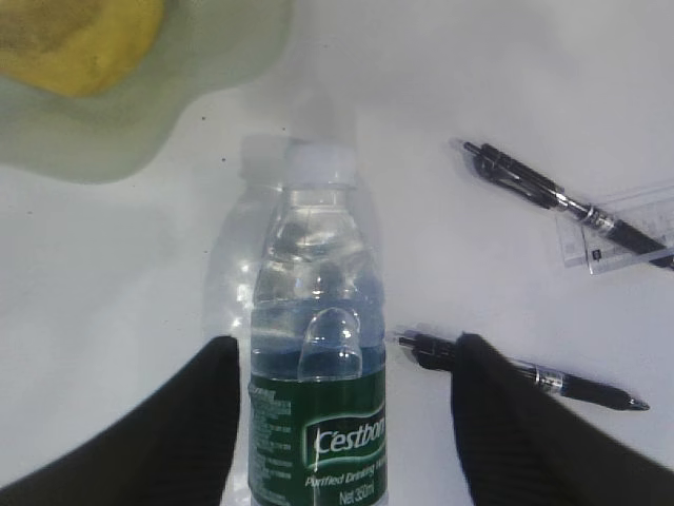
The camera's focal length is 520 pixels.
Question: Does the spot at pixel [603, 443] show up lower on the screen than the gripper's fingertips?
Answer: Yes

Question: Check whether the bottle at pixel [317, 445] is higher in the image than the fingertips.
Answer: No

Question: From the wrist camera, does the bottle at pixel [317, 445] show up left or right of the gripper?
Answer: Left

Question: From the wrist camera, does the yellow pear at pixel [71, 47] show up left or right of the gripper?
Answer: Left

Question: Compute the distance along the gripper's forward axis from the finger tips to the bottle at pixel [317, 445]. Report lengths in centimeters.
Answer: 5.8 centimetres

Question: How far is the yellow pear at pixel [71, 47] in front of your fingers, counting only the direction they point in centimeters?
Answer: 9.8 centimetres

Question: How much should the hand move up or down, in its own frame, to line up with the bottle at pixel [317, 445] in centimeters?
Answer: Down: 7.6 centimetres

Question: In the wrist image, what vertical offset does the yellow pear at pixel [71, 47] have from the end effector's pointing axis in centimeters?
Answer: Up: 6.8 centimetres

